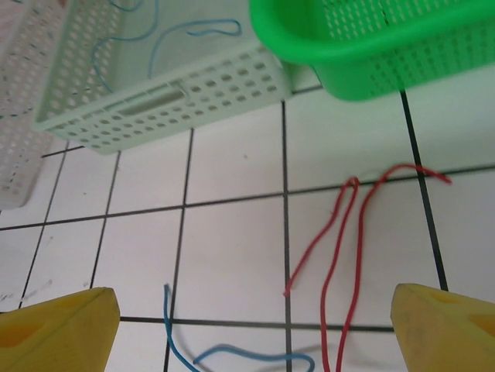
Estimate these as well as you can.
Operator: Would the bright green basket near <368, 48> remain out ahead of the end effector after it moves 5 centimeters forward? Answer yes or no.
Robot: Yes.
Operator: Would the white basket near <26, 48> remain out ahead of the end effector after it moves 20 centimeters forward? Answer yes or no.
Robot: Yes.
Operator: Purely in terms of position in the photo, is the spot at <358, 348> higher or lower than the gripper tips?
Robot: The spot at <358, 348> is lower in the photo.
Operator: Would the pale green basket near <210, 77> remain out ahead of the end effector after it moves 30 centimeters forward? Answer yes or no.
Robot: No.
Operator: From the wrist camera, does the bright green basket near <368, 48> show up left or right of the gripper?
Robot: The bright green basket near <368, 48>? right.
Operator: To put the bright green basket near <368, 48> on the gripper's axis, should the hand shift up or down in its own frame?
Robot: It's up in the gripper's frame.
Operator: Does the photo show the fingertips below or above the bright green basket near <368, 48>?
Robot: The fingertips appear below the bright green basket near <368, 48> in the photo.
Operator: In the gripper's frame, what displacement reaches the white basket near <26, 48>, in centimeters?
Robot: Measured from the fingertips in the tool frame, the white basket near <26, 48> lies 27.2 centimeters to the left, 6.1 centimeters up and 33.7 centimeters forward.
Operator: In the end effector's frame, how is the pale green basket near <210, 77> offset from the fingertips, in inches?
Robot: The gripper should go 1.3 inches to the left, 1.7 inches up and 7.6 inches forward.
